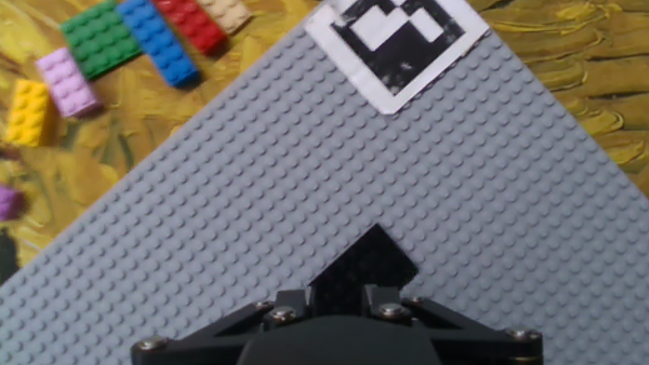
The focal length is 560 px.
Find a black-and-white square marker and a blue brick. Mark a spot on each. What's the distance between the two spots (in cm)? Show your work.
Black-and-white square marker: at (395, 26), depth ≈ 28.8 cm
Blue brick: at (141, 19), depth ≈ 28.2 cm
Difference in the image plane ≈ 12.7 cm
Depth difference = 28.8 - 28.2 = 0.6 cm
Straight-line distance = sqrt(difference in the image plane^2 + depth difference^2) = sqrt(12.7^2 + 0.6^2) = 12.7 cm
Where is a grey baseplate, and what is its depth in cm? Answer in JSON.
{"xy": [548, 253], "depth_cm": 28.3}
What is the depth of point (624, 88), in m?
0.29
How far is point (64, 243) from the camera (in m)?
0.28
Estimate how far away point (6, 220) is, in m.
0.29
